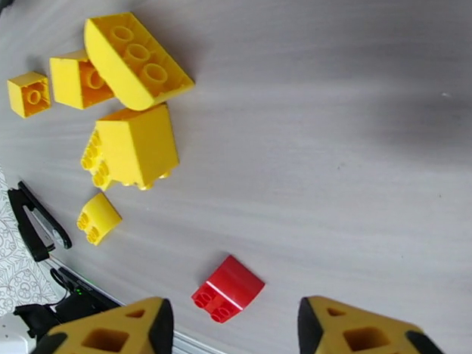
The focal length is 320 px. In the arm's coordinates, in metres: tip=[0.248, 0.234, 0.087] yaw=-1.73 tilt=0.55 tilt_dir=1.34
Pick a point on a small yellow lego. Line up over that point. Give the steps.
Small yellow lego: pixel (27, 89)
Spot straight below the gripper: (328, 197)
Error right in the image ≈ -0.261 m
Error up in the image ≈ 0.037 m
Image right, in the arm's axes = (cos(yaw), sin(yaw)) = (cos(-1.73), sin(-1.73)) = (-0.159, -0.987)
Image up, in the arm's axes = (-sin(yaw), cos(yaw)) = (0.987, -0.159)
Move = error right * image right + error up * image up = -0.261 * (-0.159, -0.987) + 0.037 * (0.987, -0.159) = (0.078, 0.252) m
Target = tip + move = (0.248, 0.234) + (0.078, 0.252) = (0.326, 0.486) m
Distance to move = sqrt(0.078^2 + 0.252^2) = 0.264 m
Lined up to begin with (within 0.02 m)? 0.264 >= 0.02, so no
